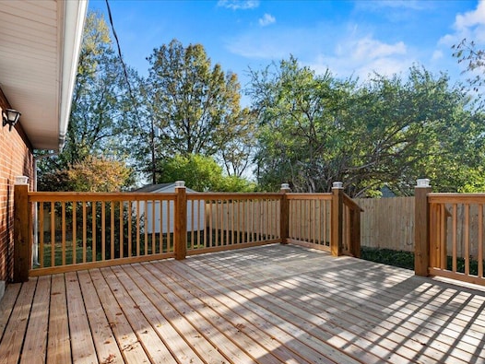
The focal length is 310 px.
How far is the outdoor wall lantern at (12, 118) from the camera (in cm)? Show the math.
Opposite edges: (9, 108), (9, 131)
Actual size ≈ 25.9 cm
Apparent size = 131 - 108 = 23 px
Depth = focal length * actual size / apparent size = 310 * 25.9 / 23 = 349.1 cm
